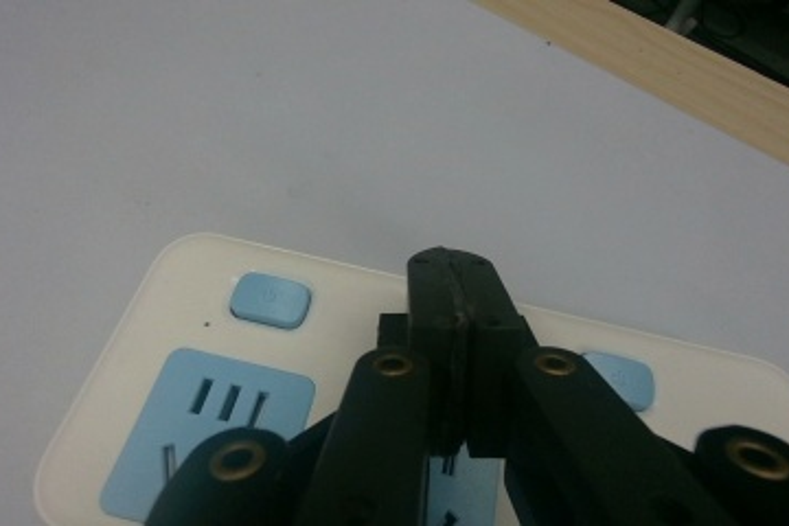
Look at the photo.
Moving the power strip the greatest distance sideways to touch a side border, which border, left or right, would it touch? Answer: right
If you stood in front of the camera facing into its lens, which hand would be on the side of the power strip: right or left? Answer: right
